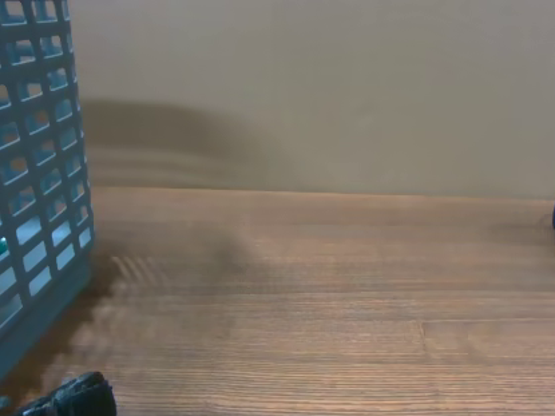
[request] Which way is the teal basket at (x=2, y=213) from the gripper, left or right?
[reply] left
[request] Given the gripper's current pointing direction, how far ahead of the fingertips is the teal basket? Give it in inches.
[reply] about 6.9 in
